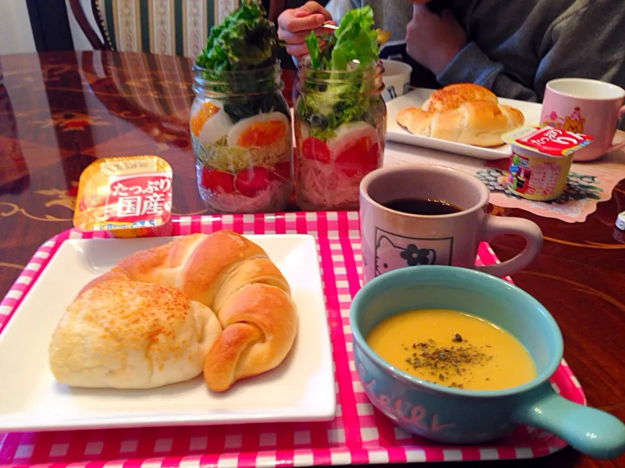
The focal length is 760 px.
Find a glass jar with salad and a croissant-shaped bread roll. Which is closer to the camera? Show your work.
Glass jar with salad: at (338, 114), depth ≈ 59.9 cm
Croissant-shaped bread roll: at (228, 296), depth ≈ 52.0 cm
Compare the depths: 52.0 < 59.9
Answer: croissant-shaped bread roll
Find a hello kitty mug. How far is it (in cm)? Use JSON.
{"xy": [433, 229], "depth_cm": 50.3}
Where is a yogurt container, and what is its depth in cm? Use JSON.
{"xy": [125, 197], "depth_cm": 63.2}
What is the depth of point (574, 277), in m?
0.57
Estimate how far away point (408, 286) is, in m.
0.49
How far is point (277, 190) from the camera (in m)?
0.65
